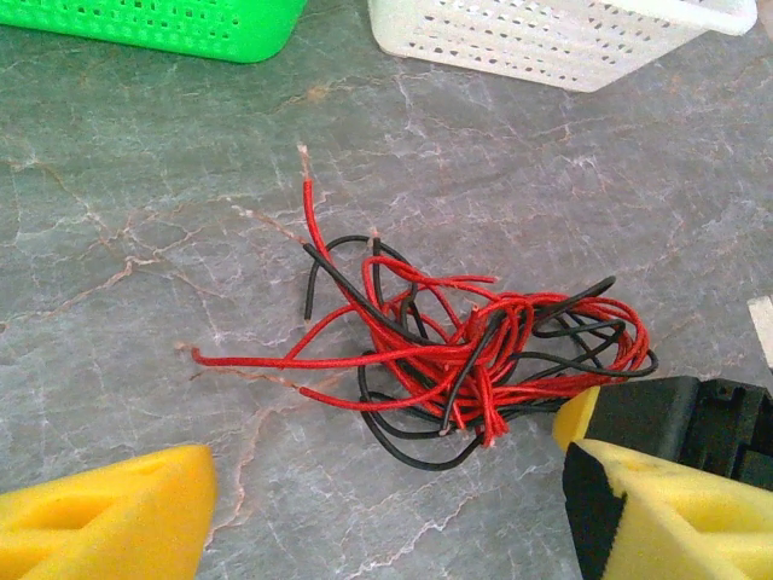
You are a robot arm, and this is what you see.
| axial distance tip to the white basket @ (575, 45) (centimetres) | 27.8 |
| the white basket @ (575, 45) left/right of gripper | right |
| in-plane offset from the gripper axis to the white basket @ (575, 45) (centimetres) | right 12.1, up 8.2 |
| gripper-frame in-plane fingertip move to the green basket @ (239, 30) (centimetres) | left 7.7, up 8.7 |
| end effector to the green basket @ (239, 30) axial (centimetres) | 20.6 |
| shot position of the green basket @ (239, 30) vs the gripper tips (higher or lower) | higher |
